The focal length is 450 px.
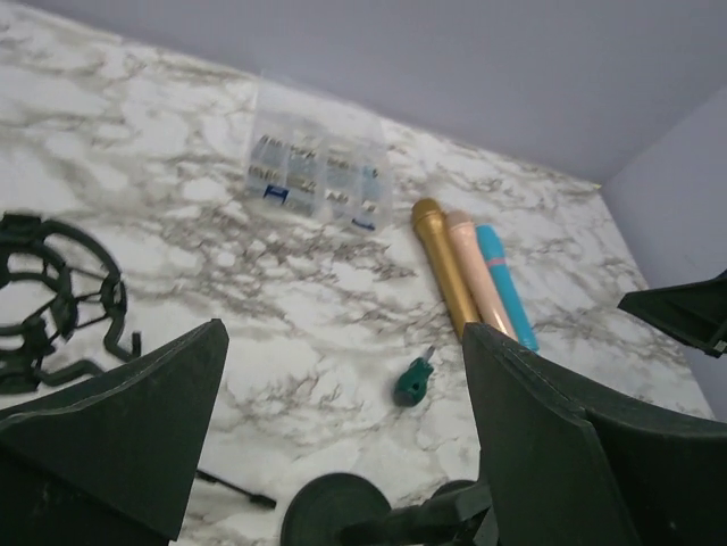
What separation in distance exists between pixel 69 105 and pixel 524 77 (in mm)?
684

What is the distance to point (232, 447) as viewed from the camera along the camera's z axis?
399mm

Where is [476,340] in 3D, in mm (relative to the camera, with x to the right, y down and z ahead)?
(33, 18, 132)

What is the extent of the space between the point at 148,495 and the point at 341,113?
0.716 m

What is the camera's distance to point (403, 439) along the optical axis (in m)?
0.477

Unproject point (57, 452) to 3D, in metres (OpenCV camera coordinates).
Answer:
(-0.047, 0.026, 0.066)

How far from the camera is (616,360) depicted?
0.708m

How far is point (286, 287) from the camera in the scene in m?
0.513

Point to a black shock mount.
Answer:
[53,287]

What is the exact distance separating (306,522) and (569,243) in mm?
685

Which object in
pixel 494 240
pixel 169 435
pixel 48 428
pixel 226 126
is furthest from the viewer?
pixel 494 240

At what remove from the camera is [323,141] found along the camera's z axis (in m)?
0.676

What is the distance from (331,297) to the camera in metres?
0.532

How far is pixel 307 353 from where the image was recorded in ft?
1.576

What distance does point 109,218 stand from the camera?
1.518 feet

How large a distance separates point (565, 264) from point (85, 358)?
0.728 m

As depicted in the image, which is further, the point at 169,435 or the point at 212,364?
the point at 212,364

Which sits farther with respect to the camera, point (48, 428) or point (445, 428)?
point (445, 428)
